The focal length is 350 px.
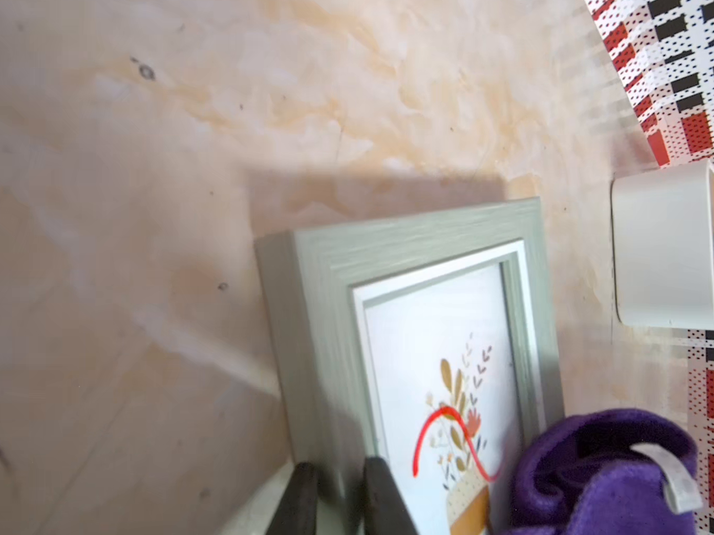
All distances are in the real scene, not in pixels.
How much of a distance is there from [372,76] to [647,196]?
30.0cm

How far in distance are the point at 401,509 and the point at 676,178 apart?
35.8 centimetres

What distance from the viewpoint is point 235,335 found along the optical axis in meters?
0.09

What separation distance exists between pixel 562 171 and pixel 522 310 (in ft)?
0.44

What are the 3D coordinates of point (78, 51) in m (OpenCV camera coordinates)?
(-0.060, -0.043, 0.072)

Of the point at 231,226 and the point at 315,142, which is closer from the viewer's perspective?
the point at 231,226

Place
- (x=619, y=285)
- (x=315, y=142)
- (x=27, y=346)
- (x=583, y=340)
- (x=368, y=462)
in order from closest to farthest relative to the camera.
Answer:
(x=27, y=346), (x=368, y=462), (x=315, y=142), (x=583, y=340), (x=619, y=285)

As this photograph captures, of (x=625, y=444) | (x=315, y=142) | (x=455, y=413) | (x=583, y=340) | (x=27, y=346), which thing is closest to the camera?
(x=27, y=346)

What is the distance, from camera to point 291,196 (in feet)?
0.35

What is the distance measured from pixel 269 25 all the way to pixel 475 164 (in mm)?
113

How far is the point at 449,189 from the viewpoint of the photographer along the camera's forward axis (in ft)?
0.53

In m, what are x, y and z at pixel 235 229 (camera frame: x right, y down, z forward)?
(-0.033, -0.010, 0.093)

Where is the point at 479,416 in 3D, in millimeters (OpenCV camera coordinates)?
(51, 59, 151)

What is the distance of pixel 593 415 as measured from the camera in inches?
6.80

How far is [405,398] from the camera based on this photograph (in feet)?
0.40

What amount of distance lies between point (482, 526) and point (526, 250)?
0.11m

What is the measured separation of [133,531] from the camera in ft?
0.24

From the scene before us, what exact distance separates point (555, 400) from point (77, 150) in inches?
8.30

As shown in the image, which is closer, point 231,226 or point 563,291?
point 231,226

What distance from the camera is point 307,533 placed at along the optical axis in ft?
0.22

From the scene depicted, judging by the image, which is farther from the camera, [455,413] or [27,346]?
[455,413]

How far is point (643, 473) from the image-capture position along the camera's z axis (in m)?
0.15

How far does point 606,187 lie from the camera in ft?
1.06
